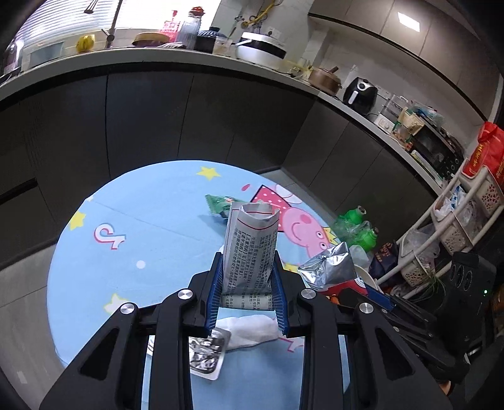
Edge to edge, how wide is the folded printed paper leaflet in m?
0.029 meters

Which one is less deep in the scene, the silver blister pack or the white tissue?
the silver blister pack

Work out how far the white tissue located at x=249, y=326 is from the silver blister pack located at x=206, y=350. Answer in m.
0.062 meters

Find the depth of the round blue table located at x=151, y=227. Answer in m.
0.282 meters

